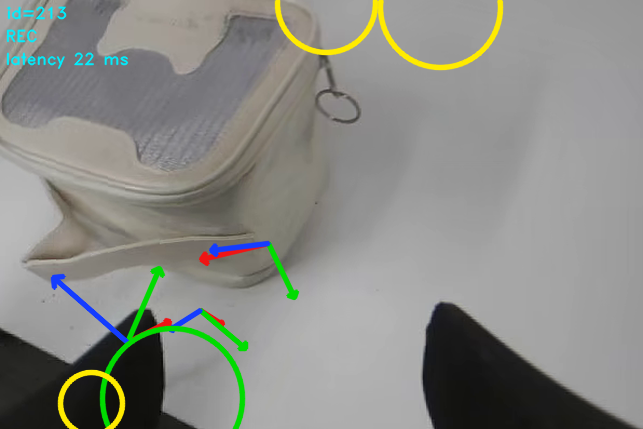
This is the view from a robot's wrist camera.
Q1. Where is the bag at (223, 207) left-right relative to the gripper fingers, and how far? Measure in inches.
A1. Left: 1.3 inches

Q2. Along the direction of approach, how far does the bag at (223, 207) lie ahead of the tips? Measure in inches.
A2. 5.8 inches

